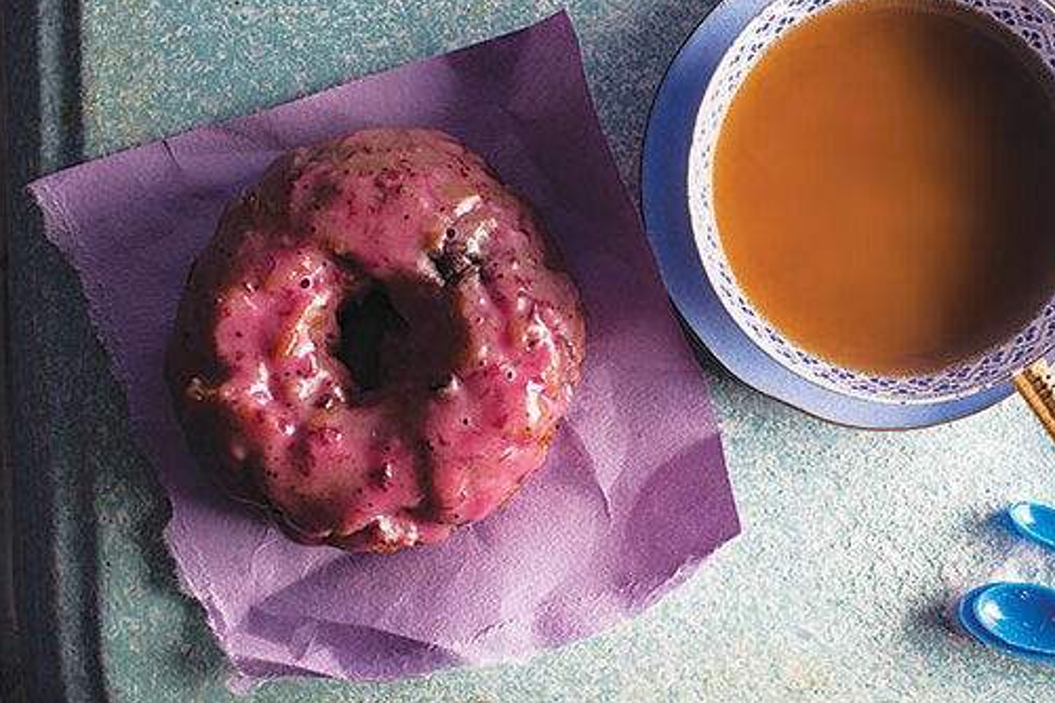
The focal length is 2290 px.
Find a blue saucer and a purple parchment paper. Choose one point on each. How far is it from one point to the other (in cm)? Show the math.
Blue saucer: pixel (679, 203), depth ≈ 50.7 cm
Purple parchment paper: pixel (594, 468), depth ≈ 51.4 cm
Offset in the image plane ≈ 6.2 cm
Depth offset = 51.4 - 50.7 = 0.7 cm
Straight-line distance = √(offset in the image plane² + depth offset²) = √(6.2² + 0.7²) = 6.2 cm
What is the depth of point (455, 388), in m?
0.476
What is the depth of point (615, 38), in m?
0.520
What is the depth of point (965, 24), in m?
0.502
